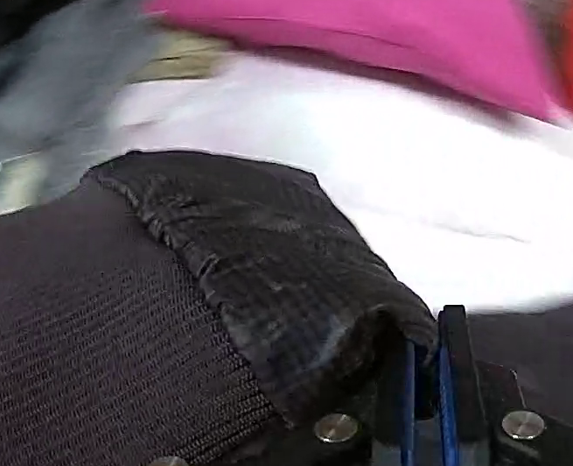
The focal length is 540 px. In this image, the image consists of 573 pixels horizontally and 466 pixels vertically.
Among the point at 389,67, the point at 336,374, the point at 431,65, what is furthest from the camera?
the point at 389,67

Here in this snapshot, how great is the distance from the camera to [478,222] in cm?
48.5

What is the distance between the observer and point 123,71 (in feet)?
1.627

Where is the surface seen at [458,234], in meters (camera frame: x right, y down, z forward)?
(0.162, 0.002, 0.487)

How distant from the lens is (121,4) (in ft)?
1.620

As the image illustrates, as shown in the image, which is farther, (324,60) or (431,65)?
(324,60)

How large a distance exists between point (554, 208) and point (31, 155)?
0.495 metres

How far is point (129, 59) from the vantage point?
0.497 meters

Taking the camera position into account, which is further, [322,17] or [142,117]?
[142,117]

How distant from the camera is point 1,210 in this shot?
432mm

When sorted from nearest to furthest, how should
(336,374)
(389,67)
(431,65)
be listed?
(336,374)
(431,65)
(389,67)

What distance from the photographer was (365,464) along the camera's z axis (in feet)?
0.269

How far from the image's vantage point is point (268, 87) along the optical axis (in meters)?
0.520

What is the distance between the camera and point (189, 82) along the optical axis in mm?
520

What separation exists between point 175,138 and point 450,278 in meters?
0.302

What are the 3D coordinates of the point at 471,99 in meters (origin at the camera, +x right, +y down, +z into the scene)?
(0.183, -0.134, 0.502)

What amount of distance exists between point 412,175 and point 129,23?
1.056ft

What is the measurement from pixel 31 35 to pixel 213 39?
188mm

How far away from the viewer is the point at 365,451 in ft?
0.271

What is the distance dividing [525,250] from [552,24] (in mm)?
489

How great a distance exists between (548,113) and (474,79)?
3.03 inches

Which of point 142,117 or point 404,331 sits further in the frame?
point 142,117

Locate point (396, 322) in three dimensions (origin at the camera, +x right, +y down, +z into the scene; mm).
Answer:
(24, 21, 119)
